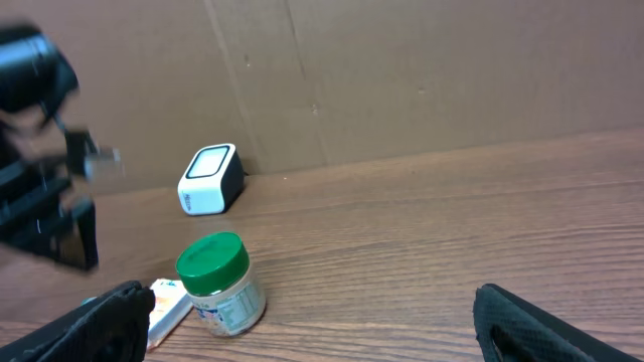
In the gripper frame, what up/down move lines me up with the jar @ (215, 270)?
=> down 124mm
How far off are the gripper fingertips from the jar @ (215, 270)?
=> approximately 222mm
